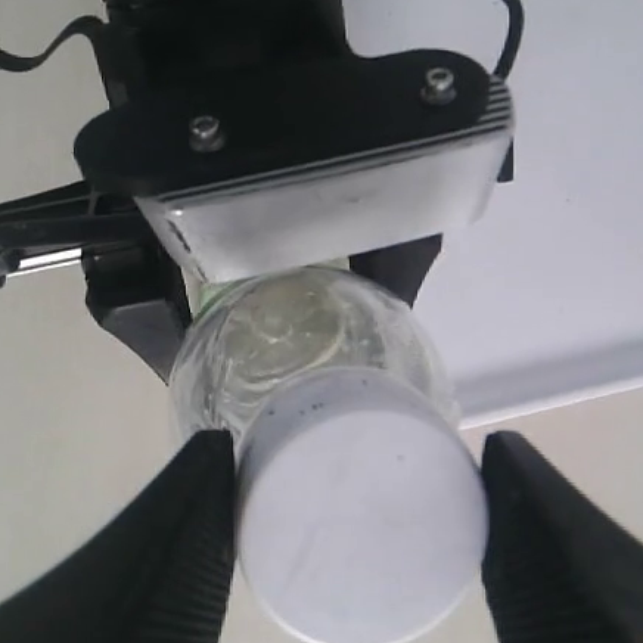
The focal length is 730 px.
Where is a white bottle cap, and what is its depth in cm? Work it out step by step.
Position in the image: (362, 569)
Edges: (238, 511), (485, 511)
Size in the image = 485 - 238 = 247 px
True size ≈ 3.7 cm
Distance from the camera = focal length · true size / size in the image = 730 · 3.7 / 247 = 10.9 cm
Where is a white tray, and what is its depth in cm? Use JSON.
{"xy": [600, 279], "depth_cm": 36.6}
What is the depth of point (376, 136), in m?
0.132
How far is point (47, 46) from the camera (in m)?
0.306
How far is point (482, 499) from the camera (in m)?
0.113
